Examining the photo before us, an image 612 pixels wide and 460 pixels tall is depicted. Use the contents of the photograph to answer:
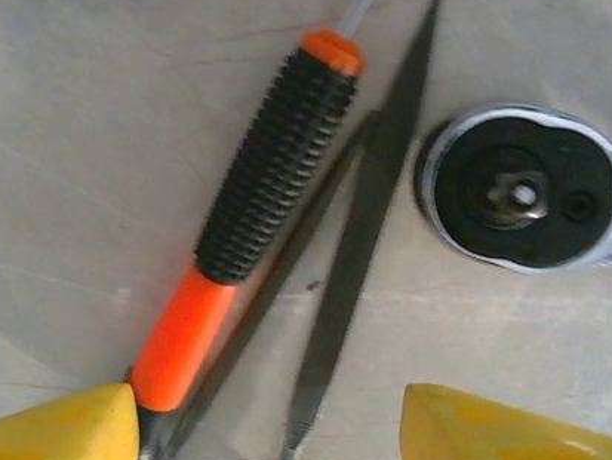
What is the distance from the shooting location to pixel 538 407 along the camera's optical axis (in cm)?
13.3

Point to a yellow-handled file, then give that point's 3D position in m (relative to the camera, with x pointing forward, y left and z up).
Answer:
(354, 269), at (0.114, -0.009, -0.007)

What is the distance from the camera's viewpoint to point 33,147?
102mm

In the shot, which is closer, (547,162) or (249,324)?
(547,162)

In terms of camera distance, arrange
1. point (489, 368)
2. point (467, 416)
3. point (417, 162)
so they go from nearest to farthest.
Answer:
point (467, 416)
point (417, 162)
point (489, 368)

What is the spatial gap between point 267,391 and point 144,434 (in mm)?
28

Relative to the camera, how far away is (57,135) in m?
0.10

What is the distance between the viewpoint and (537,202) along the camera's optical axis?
0.09 m

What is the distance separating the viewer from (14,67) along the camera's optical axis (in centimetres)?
9.6

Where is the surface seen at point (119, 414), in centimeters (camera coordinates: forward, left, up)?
(8.3, 2.7, -2.6)

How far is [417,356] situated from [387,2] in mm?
72

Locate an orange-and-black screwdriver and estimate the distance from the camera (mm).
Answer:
(258, 195), 97 mm

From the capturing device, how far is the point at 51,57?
9.6cm

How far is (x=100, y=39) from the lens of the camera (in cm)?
9.5

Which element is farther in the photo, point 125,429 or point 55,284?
point 55,284

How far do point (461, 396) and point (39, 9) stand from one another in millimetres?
91

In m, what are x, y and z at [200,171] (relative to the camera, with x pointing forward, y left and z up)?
(0.106, 0.019, 0.011)

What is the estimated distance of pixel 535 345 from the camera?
0.411 feet

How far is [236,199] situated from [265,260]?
19 mm
